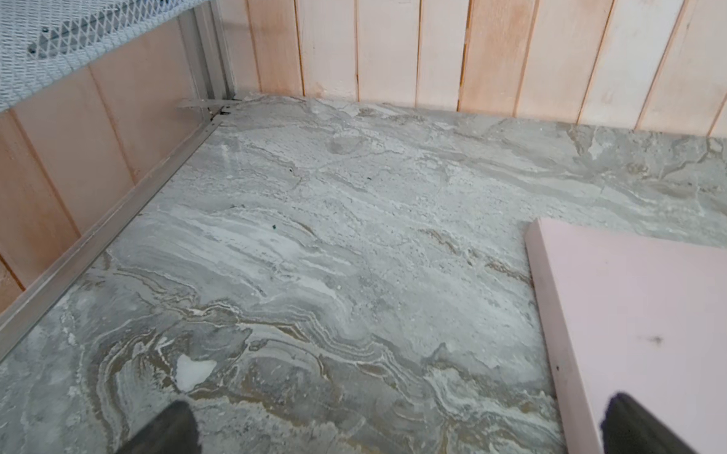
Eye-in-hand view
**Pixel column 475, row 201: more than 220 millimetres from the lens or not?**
Yes

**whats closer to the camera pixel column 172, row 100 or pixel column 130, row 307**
Pixel column 130, row 307

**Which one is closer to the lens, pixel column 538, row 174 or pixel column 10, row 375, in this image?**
Pixel column 10, row 375

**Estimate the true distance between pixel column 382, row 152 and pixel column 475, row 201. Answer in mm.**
99 millimetres

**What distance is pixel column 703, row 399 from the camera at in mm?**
212 millimetres

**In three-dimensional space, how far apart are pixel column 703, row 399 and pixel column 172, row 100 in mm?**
498 millimetres

